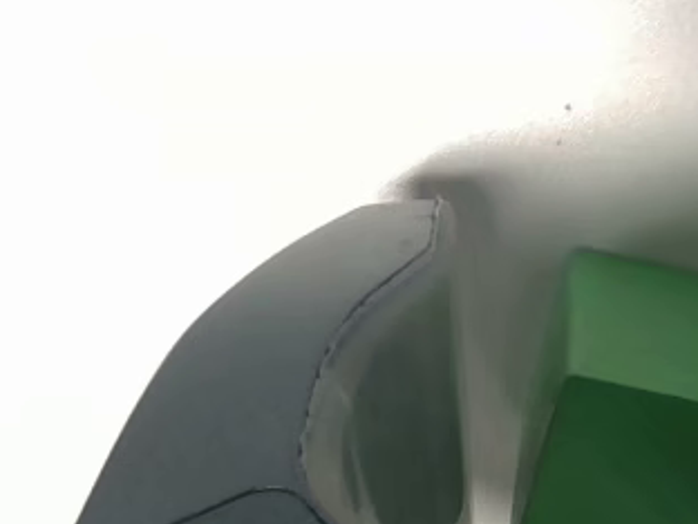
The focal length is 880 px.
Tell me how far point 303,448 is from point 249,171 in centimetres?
8.1

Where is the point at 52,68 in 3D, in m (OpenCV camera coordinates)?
(-0.049, -0.032, 0.152)

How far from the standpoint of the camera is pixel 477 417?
162 millimetres

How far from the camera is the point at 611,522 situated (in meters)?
0.113

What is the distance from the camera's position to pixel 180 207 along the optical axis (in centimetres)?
15.9

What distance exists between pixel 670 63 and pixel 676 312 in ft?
0.122

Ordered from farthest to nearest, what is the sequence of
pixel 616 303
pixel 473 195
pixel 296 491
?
pixel 473 195
pixel 616 303
pixel 296 491

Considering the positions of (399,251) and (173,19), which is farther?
(173,19)

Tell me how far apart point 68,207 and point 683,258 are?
109mm

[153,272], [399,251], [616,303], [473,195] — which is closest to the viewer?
[399,251]

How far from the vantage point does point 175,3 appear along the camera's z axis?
0.466 feet

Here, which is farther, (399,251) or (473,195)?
(473,195)

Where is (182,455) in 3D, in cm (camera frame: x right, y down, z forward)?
(-1.5, 1.8, 8.1)

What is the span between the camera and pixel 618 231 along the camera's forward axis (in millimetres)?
140

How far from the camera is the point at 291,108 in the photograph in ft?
0.477

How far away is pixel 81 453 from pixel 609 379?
0.128 m

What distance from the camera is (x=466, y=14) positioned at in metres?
0.131

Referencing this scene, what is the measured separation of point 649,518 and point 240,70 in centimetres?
9.2

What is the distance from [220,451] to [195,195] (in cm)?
8.4

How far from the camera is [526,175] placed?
141 mm

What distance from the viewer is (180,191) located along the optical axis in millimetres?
158

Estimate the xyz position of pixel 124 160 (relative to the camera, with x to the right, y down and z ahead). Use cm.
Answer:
(-3.9, -1.8, 15.7)
